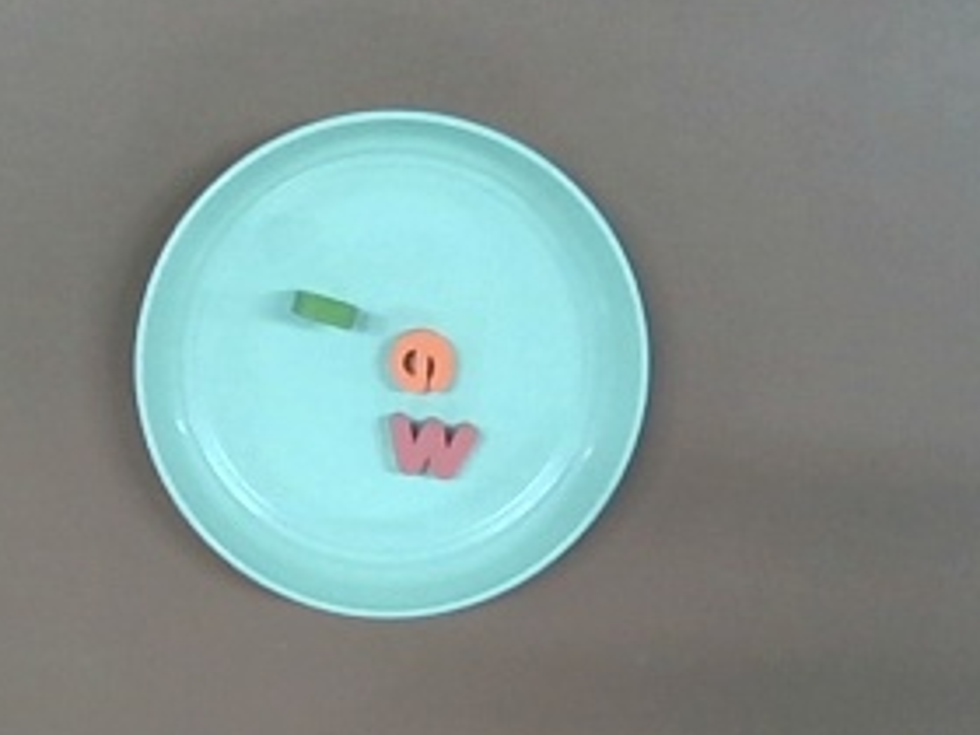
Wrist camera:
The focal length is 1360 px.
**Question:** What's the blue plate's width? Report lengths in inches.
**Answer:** Something like 7.8 inches.

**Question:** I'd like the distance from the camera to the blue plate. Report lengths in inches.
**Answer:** Roughly 20.7 inches from the viewpoint.

